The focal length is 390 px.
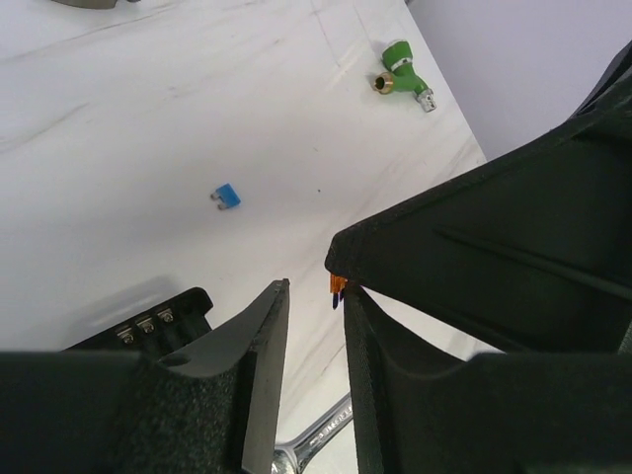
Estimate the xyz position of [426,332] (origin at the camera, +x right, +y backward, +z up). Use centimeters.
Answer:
(10.8, -37.8, -9.2)

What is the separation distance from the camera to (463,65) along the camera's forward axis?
62.9 cm

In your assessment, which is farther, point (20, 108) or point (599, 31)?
point (599, 31)

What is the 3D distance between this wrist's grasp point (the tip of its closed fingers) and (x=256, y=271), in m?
0.154

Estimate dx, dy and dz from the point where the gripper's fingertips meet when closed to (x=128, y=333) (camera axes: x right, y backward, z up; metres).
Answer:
(-0.096, -0.061, -0.034)

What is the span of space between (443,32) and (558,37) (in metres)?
0.177

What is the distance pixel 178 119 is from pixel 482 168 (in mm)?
271

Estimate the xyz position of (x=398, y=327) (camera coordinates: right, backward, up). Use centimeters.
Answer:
(2.1, -9.7, -2.2)

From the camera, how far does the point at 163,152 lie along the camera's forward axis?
0.293 m

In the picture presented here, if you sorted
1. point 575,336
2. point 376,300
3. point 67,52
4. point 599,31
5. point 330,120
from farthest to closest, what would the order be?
point 599,31 > point 330,120 > point 376,300 > point 67,52 > point 575,336

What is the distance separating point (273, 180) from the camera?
344 mm

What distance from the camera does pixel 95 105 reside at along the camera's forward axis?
27.7cm

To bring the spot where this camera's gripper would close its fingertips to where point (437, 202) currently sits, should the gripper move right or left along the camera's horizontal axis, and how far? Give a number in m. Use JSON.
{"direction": "right", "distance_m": 0.041}

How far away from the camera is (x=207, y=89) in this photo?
0.342 meters

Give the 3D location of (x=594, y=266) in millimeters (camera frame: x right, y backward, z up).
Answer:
(69, -95, -7)

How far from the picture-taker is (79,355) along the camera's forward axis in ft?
0.115

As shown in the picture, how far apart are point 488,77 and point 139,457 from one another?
27.39 inches

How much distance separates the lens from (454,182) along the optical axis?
107mm

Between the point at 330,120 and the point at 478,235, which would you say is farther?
the point at 330,120

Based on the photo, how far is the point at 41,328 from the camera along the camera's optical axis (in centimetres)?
20.9

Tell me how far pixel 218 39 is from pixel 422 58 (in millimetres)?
377

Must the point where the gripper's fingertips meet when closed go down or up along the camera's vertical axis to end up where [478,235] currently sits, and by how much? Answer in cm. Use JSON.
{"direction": "up", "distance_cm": 1.9}

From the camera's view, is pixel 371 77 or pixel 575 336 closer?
pixel 575 336

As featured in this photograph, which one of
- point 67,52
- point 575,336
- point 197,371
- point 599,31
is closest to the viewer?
point 197,371

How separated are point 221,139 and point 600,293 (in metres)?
0.296

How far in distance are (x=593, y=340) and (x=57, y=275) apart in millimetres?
254

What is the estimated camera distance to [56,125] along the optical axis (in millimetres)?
256
